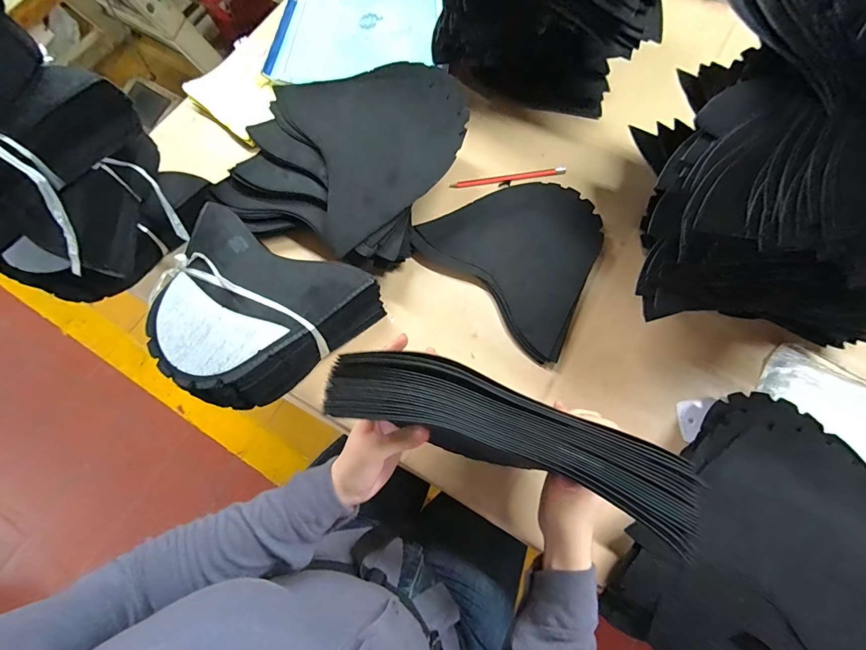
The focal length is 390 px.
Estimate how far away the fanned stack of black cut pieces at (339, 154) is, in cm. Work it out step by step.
Edges: (427, 65), (336, 258)
True span ≈ 30.3 cm
Span in the image = √((427 - 336)² + (258 - 65)²) = 213 px
Depth = focal length · true span / span in the image = 390 · 30.3 / 213 = 55.5 cm
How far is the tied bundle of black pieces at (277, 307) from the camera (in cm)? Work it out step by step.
Edges: (194, 227), (384, 316)
True span ≈ 27.0 cm
Span in the image = √((384 - 194)² + (316 - 227)²) = 210 px
Depth = focal length · true span / span in the image = 390 · 27.0 / 210 = 50.1 cm
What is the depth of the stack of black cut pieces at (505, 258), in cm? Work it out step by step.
Edges: (413, 226), (560, 355)
True span ≈ 27.7 cm
Span in the image = √((560 - 413)² + (355 - 226)²) = 196 px
Depth = focal length · true span / span in the image = 390 · 27.7 / 196 = 55.1 cm
